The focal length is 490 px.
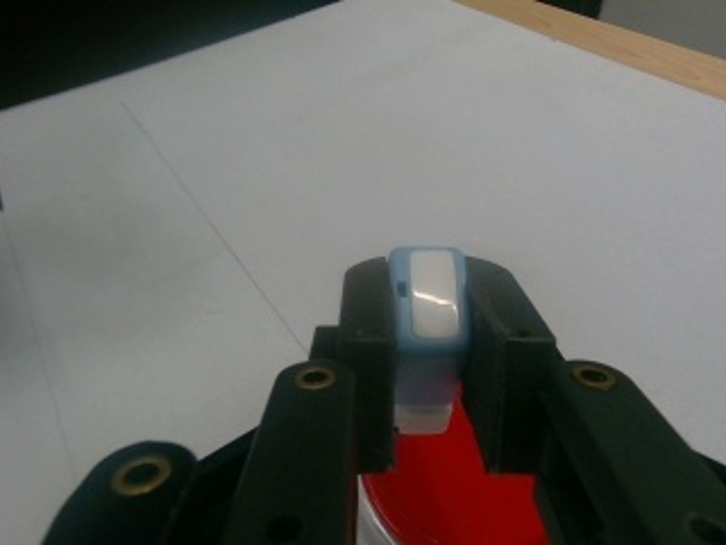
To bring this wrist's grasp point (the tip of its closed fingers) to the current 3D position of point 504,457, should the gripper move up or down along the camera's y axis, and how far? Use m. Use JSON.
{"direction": "down", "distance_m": 0.023}

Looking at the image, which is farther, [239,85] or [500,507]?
[239,85]

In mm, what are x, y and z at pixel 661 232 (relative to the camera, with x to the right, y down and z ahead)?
(140, -19, 226)

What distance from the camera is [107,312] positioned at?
0.229 meters

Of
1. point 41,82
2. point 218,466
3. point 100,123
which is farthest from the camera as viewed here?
point 41,82

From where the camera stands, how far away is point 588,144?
0.279m

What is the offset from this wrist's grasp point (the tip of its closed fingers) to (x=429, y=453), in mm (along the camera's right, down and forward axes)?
(9, 51, 44)

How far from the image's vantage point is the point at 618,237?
22.7cm

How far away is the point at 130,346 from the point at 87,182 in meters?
0.139

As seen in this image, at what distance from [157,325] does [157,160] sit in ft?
0.444

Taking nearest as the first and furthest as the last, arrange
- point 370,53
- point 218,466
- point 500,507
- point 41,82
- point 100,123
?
point 218,466, point 500,507, point 100,123, point 370,53, point 41,82

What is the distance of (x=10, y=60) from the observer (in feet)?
1.341

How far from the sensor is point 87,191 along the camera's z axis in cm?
29.5

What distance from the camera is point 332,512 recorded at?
0.048 meters

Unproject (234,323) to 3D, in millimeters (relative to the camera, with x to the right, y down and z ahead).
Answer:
(-55, 22, 216)

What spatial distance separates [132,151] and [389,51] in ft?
0.670

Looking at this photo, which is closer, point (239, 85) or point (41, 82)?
point (239, 85)

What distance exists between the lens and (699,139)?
0.271 metres

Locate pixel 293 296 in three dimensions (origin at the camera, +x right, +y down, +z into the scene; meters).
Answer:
(-0.031, 0.011, 0.224)

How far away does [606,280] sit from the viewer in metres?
0.210

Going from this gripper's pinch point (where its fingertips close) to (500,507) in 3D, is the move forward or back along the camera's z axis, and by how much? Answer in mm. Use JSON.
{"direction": "forward", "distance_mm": 30}

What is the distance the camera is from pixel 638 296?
0.665ft

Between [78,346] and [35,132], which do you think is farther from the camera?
[35,132]

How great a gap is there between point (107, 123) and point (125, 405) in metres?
0.234

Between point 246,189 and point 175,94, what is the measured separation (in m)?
0.141

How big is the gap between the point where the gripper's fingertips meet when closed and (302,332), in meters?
0.106
